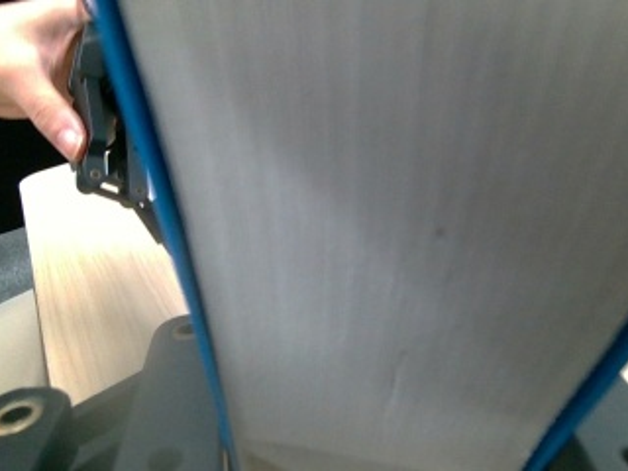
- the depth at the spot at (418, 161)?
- 4.3 centimetres
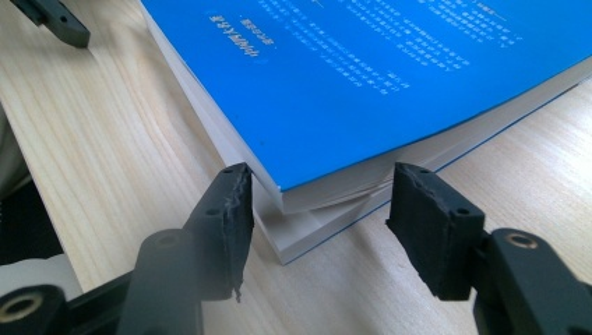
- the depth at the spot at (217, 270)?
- 7.3 centimetres
